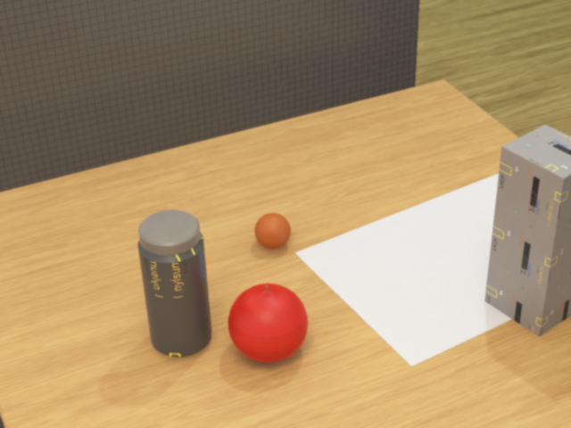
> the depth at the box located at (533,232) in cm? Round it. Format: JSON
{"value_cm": 101}
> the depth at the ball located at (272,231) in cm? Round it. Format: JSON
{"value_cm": 118}
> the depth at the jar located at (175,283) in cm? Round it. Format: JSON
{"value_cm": 99}
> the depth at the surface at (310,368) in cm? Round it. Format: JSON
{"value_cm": 104}
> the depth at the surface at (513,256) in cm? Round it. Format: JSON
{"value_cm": 105}
